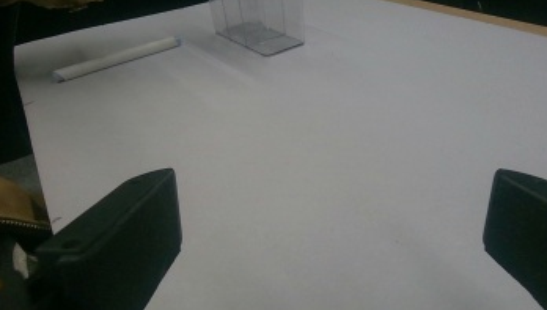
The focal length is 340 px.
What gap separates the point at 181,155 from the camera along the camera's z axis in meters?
0.26

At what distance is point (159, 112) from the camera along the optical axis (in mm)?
313

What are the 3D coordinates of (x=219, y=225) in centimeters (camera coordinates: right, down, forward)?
(-3.1, 4.1, 20.1)

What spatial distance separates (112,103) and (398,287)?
29.6cm

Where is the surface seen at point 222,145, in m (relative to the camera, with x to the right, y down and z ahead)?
(-0.039, -0.007, 0.265)

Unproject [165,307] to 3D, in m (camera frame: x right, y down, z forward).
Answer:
(-0.051, 0.072, 0.163)

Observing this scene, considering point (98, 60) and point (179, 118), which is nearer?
point (179, 118)

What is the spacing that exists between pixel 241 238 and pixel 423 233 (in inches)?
3.98

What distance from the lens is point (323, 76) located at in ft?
1.14

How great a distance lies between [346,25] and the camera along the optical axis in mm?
463

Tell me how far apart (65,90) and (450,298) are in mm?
385

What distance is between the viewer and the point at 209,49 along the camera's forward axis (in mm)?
429

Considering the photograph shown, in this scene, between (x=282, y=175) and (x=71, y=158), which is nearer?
(x=282, y=175)

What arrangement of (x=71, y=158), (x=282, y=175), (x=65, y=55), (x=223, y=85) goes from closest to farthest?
(x=282, y=175) < (x=71, y=158) < (x=223, y=85) < (x=65, y=55)

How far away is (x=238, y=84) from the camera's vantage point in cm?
34.7

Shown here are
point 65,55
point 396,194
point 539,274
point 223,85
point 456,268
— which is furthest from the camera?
point 65,55

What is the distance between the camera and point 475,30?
16.06 inches

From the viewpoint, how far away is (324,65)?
1.206 ft

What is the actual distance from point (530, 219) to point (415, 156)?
0.546 ft

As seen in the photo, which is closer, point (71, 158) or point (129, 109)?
point (71, 158)

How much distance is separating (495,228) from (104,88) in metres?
0.37

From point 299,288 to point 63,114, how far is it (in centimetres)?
27.7

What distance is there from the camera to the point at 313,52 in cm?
39.6
